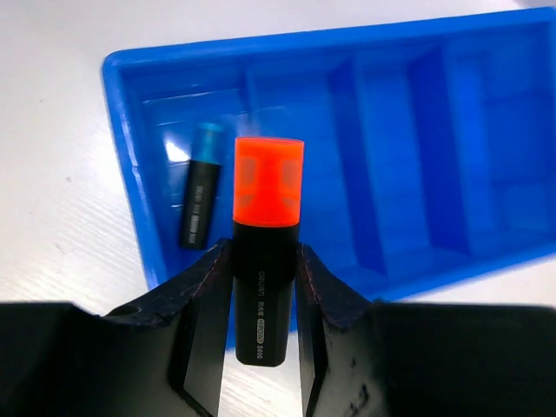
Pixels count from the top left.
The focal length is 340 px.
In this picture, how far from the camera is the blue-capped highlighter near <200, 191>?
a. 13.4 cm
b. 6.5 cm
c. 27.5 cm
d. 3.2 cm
c. 27.5 cm
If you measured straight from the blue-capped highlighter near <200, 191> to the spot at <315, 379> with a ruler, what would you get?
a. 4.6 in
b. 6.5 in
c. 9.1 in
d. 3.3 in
c. 9.1 in
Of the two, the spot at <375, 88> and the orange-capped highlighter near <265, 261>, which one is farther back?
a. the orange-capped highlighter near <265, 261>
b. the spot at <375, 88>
b. the spot at <375, 88>
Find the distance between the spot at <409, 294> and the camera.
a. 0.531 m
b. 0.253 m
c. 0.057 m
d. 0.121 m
b. 0.253 m
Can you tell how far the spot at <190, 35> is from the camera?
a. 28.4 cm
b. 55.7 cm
a. 28.4 cm
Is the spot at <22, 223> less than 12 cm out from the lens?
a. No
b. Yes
a. No
